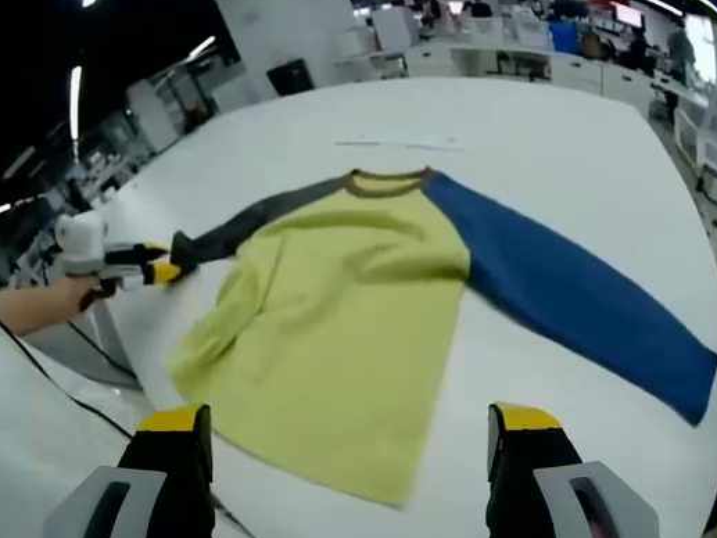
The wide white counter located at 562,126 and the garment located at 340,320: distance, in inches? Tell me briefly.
About 23.1 inches.

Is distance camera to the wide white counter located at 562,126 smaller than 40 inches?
yes

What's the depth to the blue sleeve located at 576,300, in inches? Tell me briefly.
8.4 inches, roughly.

